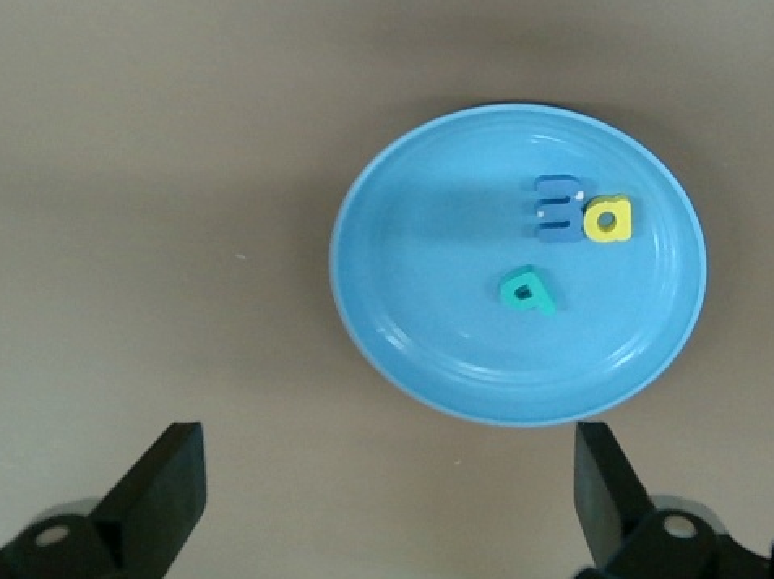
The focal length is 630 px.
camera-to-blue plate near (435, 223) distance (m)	0.35
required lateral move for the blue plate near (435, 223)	right
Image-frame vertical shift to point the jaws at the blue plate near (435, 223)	up
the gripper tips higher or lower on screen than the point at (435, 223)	lower
